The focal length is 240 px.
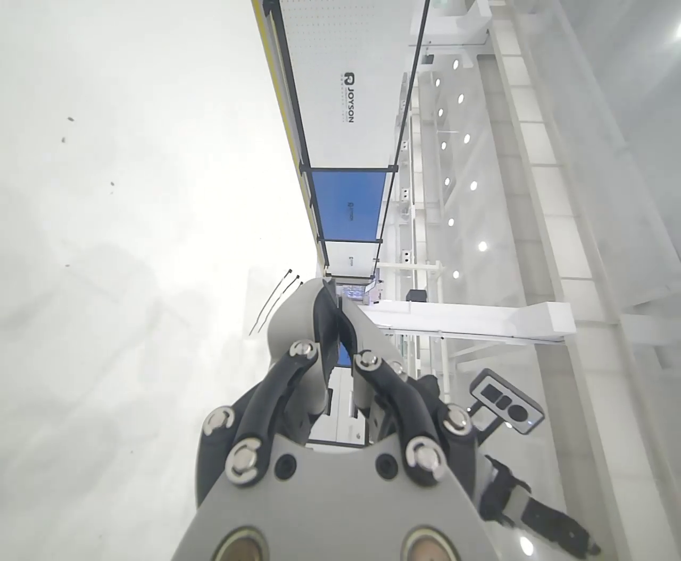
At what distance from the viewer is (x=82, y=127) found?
112 mm

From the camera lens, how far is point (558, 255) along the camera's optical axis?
249.2 centimetres

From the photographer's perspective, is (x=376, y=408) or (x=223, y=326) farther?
(x=223, y=326)

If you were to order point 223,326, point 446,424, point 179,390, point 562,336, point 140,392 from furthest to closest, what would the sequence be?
point 562,336
point 223,326
point 179,390
point 140,392
point 446,424

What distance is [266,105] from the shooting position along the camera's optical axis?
0.303 m

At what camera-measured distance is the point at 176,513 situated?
19.9 cm

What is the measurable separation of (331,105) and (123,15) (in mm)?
1557

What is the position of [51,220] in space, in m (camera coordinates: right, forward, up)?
(-0.122, 0.103, 0.027)

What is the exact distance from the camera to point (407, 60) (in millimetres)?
1195

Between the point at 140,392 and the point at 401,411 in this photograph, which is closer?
the point at 401,411

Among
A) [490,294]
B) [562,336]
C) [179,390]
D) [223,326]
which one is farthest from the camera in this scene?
[490,294]

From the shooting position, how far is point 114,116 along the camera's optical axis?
125 mm

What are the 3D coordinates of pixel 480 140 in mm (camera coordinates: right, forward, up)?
(2348, 3724, 2243)

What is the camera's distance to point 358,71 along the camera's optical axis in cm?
123.6

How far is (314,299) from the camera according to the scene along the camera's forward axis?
107 millimetres

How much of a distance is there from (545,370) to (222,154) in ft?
11.899

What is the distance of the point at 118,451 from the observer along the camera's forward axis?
144 millimetres

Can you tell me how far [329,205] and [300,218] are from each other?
1.664m

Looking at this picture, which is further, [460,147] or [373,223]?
[460,147]

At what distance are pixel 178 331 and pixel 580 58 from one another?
4468mm

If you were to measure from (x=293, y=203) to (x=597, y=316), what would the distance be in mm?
3239

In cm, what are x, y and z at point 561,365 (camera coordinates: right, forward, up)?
(240.9, 247.5, -87.0)

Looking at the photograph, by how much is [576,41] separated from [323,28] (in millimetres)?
3453
